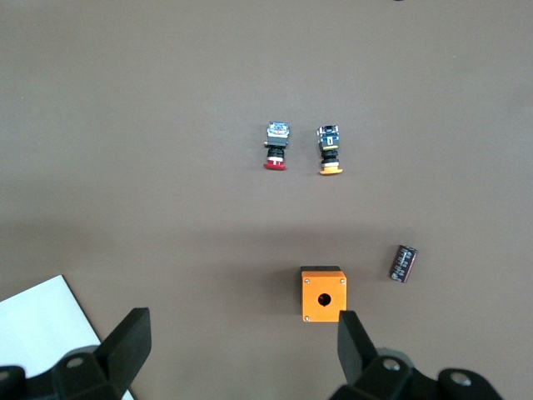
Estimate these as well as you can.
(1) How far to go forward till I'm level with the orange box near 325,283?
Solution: Approx. 36cm.
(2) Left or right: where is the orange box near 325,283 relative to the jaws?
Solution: Right, that's it.
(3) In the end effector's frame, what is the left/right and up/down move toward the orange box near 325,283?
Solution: Move the gripper 11cm right and 12cm down.
